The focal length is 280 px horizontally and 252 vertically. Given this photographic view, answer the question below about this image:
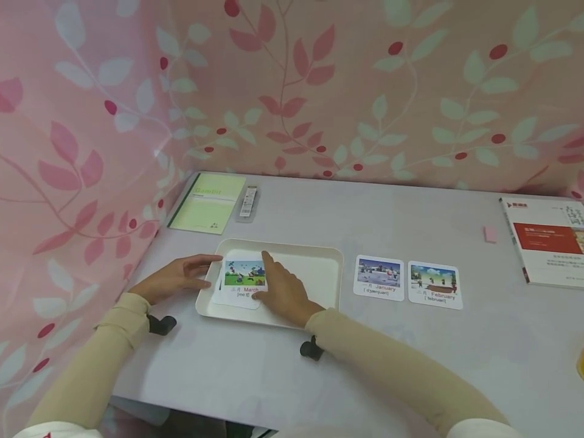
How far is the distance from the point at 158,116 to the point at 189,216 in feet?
0.891

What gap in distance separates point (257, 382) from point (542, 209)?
0.732 meters

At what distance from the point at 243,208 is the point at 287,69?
350 millimetres

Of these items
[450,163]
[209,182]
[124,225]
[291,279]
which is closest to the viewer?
[291,279]

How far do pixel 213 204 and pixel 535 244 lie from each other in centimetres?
74.0

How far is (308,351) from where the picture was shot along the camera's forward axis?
0.467 meters

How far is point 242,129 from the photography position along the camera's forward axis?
2.235 ft

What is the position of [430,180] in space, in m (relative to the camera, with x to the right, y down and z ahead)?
(0.356, -0.109, 0.724)

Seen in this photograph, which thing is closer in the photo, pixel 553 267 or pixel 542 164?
pixel 553 267

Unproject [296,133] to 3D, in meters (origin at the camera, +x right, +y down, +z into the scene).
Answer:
(0.012, -0.211, 0.638)

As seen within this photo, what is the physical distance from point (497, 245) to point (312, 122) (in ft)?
1.625

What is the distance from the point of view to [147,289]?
0.498m

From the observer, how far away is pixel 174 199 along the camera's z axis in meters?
0.763

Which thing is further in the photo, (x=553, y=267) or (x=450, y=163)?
(x=450, y=163)

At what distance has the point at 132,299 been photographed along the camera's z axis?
0.470 meters

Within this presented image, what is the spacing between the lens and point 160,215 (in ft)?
2.315

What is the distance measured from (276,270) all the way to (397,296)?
247 mm

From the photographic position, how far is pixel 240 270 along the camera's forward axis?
585 mm

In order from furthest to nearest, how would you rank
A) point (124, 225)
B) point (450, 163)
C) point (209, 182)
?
point (209, 182)
point (450, 163)
point (124, 225)

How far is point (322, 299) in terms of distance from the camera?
559 mm

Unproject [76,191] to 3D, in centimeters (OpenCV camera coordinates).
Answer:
(-30.3, -4.3, 40.6)

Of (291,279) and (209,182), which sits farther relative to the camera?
(209,182)

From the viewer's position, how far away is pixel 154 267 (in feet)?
2.082
